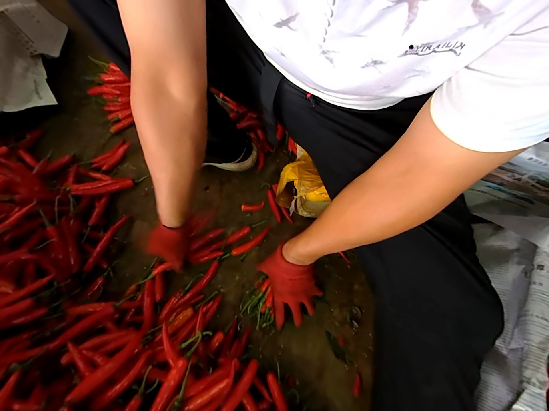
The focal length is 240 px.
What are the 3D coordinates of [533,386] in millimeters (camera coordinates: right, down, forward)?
(312, 218, 287)

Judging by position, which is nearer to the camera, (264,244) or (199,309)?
(199,309)

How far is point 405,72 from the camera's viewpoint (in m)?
0.216

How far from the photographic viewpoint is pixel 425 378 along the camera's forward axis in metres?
0.314

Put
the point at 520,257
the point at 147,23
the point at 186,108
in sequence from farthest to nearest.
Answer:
the point at 520,257 → the point at 186,108 → the point at 147,23

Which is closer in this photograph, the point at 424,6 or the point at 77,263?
the point at 424,6

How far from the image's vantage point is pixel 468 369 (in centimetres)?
29.8

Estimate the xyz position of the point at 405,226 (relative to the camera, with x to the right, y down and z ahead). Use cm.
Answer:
(15.8, 2.6, 28.7)

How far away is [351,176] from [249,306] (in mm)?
317

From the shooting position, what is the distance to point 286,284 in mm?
434

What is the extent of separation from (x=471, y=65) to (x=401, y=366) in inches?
14.66

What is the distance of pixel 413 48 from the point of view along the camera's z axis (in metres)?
0.189

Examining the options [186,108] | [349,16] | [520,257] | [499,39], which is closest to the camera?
[499,39]

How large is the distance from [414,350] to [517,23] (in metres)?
0.371

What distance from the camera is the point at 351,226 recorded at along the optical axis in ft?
1.033

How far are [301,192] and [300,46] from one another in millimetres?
279

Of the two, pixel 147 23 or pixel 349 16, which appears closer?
pixel 349 16

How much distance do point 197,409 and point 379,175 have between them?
428 mm

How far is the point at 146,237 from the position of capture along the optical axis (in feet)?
1.862

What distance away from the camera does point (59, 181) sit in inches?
23.98

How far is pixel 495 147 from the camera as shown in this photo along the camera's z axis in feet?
0.630

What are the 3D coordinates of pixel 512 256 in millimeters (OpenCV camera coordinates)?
(407, 86, 407)

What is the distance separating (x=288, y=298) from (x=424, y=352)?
0.214 metres
